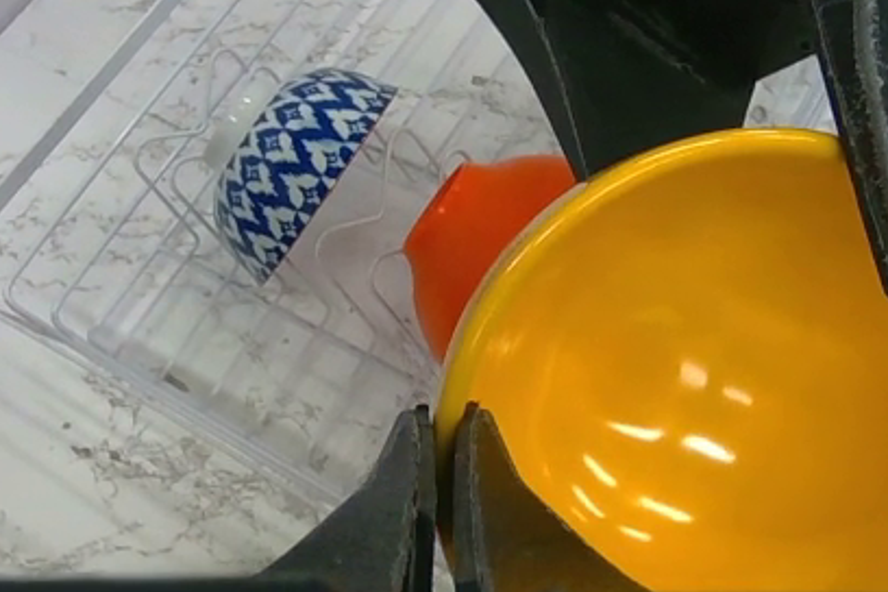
Query: To approach the blue-white zigzag bowl near (303, 140), should a gripper at the image's centre head right or left in the picture?
Result: Left
Query: If this image were displayed normally, would the part of the yellow-orange bowl near (691, 358) show up on the right or left half?
Result: Right
